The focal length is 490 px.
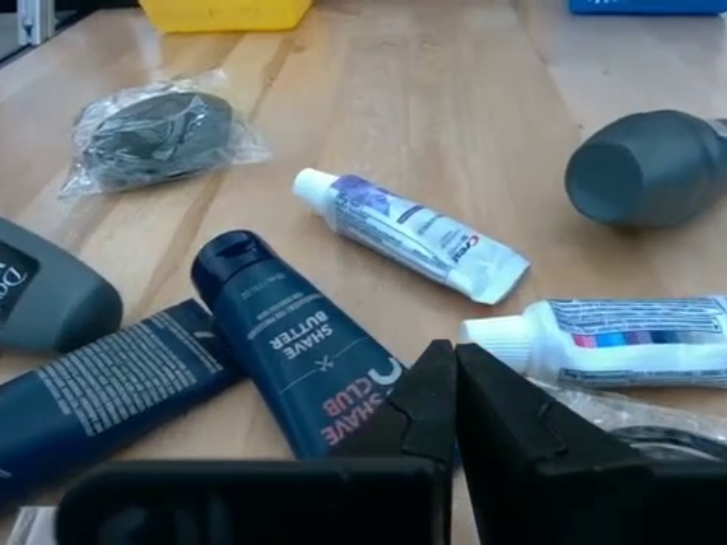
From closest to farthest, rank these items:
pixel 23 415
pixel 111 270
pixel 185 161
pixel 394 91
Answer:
pixel 23 415 < pixel 111 270 < pixel 185 161 < pixel 394 91

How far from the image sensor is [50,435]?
135mm

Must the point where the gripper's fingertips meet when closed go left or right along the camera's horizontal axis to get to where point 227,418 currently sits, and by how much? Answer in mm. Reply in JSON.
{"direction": "left", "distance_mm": 60}

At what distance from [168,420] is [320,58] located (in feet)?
1.010

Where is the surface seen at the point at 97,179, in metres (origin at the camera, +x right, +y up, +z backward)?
(-0.134, 0.047, -0.261)

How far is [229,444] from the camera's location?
0.479ft

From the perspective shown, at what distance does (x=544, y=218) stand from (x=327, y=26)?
1.048ft

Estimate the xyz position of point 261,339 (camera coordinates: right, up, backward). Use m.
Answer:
(-0.030, -0.020, -0.149)

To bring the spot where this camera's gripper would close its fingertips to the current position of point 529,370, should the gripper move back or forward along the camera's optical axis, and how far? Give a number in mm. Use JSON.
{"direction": "forward", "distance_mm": 34}

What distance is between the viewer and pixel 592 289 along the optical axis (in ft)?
0.579

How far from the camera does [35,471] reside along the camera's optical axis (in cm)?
13.2

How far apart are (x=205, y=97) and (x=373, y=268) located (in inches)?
7.00

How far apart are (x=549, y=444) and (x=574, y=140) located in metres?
0.237

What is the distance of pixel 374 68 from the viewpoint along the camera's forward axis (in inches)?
13.99

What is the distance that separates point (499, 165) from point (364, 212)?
0.296 feet

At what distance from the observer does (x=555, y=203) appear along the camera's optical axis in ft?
0.714

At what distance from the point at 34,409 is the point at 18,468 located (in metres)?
0.015

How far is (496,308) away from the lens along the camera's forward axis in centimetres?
17.5

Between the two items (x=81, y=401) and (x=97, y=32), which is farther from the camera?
(x=97, y=32)

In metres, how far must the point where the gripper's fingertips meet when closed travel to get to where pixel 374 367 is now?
0.039

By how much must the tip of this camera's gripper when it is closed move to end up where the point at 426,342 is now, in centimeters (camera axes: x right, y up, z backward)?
(0.3, -0.4, -5.9)

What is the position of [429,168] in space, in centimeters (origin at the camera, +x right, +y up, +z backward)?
(3.4, 5.3, -24.9)

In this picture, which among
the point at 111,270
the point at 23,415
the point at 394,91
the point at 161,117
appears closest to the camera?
the point at 23,415

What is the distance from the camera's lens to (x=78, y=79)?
15.12 inches

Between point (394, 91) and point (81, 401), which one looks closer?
point (81, 401)

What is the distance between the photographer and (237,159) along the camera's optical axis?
0.271 m

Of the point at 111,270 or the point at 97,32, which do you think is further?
the point at 97,32
